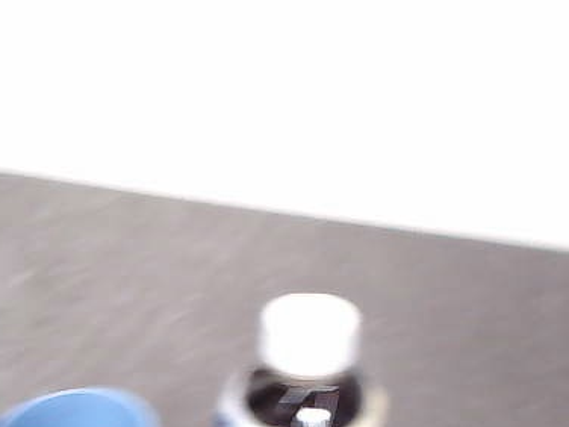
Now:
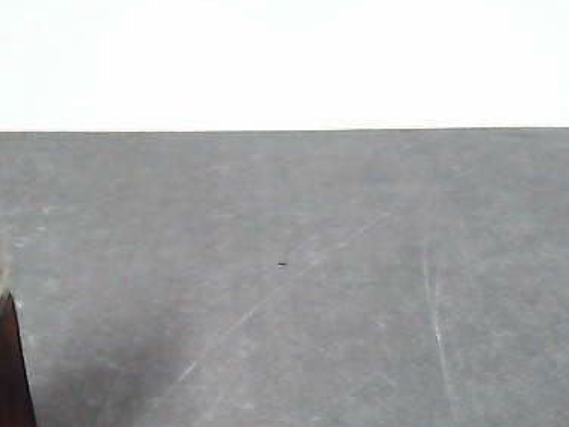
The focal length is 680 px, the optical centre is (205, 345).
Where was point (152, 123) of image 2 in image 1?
[482, 228]
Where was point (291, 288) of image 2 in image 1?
out of view
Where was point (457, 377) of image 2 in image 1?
out of view
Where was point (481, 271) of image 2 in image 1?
out of view
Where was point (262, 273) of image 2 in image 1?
out of view
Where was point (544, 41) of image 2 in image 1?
out of view
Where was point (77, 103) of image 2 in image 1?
[412, 203]
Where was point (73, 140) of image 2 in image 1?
[401, 237]
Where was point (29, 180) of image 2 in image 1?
[358, 286]
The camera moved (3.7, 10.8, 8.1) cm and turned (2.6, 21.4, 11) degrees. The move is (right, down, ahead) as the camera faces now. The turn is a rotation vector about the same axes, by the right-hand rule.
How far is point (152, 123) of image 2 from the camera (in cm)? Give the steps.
Same point in image 1: (482, 228)
Lens distortion: small
Without the rotation = (482, 228) rotated by (-2.6, -21.4, -11) degrees = (193, 243)
Disparity in y = 243 - 123 = 120 px
Pixels from centre = 243 - 345 = -102 px
Depth = (focal length * move down - pixels from centre * move ahead) / disparity = (680 * 10.8 - (-102) * 8.1) / 120 = (7344 - (-826.2)) / 120 = 8170.2 / 120 = 68.1 cm
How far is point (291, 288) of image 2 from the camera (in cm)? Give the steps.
Same point in image 1: out of view, so can't triangulate
Depth ~ 42.2 cm
